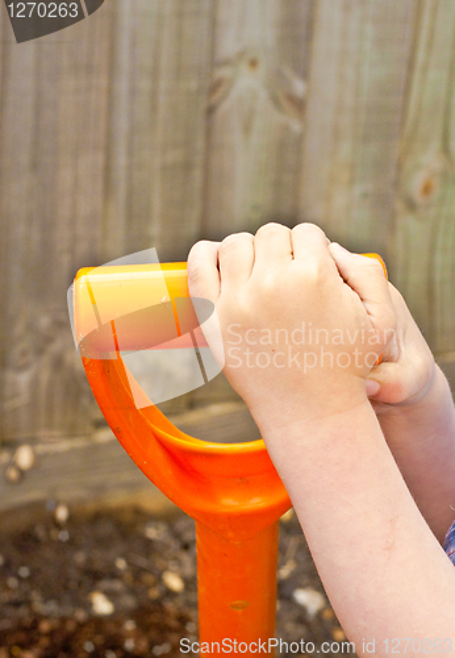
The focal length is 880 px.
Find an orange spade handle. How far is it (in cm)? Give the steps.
Pixel: (184, 459)
Edge pixels: (105, 270), (271, 637)
Span in pixels = √((271 − 105)² + (637 − 270)²) = 403 px
Actual span ≈ 17.0 cm
Distance = focal length × actual span / span in pixels = 880 × 17.0 / 403 = 37.1 cm
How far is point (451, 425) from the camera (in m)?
0.40
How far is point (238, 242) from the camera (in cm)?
33.7
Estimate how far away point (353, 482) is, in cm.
31.9
